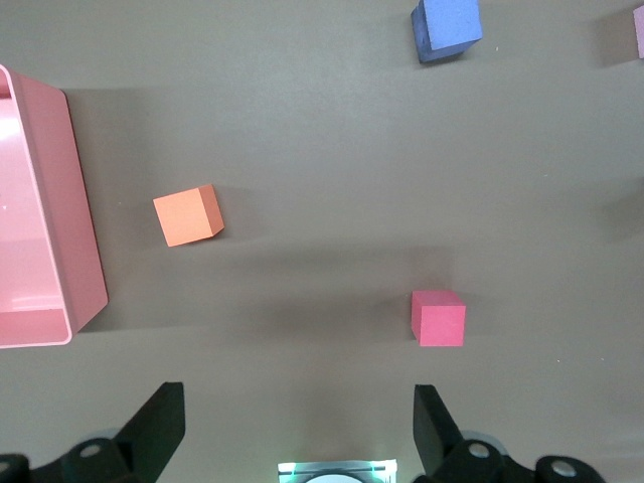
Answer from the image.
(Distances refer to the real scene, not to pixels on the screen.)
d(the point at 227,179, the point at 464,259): 350mm
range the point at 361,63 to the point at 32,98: 387mm
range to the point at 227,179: 530mm
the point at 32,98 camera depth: 436mm
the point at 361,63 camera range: 497mm
